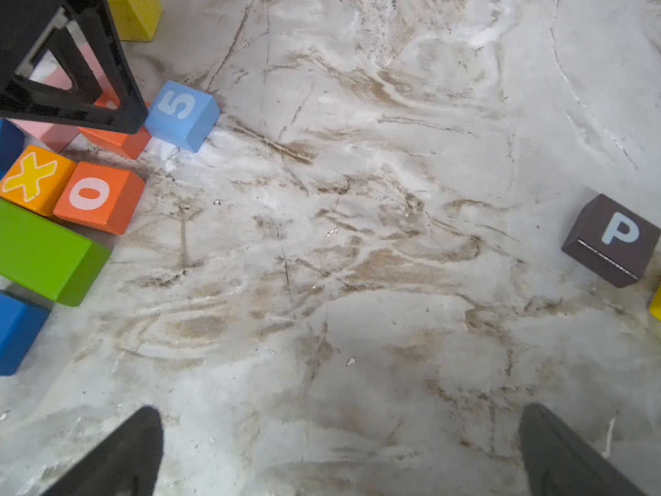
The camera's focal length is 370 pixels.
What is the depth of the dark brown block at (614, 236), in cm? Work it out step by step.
Actual size: about 3.1 cm
Endpoints: (594, 271), (630, 211)
Size in pixels = sqrt((630 - 594)^2 + (271 - 211)^2) = 70 px
Distance from the camera = focal length * actual size / size in pixels = 370 * 3.1 / 70 = 16.4 cm
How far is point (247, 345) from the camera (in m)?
0.17
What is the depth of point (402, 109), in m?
0.22
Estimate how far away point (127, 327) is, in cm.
17.4
